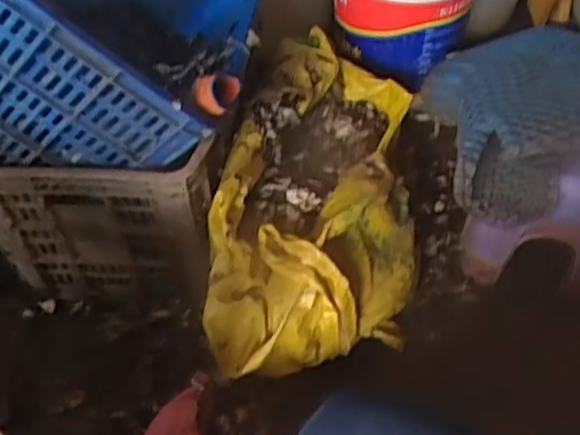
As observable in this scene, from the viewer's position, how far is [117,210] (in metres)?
0.900

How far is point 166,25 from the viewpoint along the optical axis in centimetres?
109.7

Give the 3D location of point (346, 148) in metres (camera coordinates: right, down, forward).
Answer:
(0.103, -0.126, 1.156)

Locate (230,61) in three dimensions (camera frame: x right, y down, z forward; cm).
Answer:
(-9.3, -24.3, 100.1)

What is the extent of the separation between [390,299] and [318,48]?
1.463 ft

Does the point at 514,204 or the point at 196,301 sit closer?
the point at 514,204

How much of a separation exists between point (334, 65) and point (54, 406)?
2.202 ft

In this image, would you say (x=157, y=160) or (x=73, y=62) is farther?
(x=157, y=160)

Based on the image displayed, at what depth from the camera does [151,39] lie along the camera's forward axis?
1.136 meters

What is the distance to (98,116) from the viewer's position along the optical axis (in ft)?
2.689

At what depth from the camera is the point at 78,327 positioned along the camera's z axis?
1.037 m

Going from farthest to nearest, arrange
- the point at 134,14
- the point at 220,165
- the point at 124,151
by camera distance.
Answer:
the point at 134,14, the point at 220,165, the point at 124,151

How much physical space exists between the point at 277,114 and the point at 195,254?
0.823ft

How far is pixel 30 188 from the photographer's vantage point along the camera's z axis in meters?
0.887

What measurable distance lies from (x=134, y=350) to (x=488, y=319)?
0.582m

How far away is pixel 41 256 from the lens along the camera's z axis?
98.9cm

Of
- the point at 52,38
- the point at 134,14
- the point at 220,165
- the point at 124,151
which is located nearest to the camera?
the point at 52,38

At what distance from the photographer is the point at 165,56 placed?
3.728 ft

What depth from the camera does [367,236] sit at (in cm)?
96.0

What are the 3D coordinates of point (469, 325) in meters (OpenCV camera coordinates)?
(0.308, 0.185, 1.083)

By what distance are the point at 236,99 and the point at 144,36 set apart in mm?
330

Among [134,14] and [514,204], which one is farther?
[134,14]

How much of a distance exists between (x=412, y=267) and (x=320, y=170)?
0.745ft
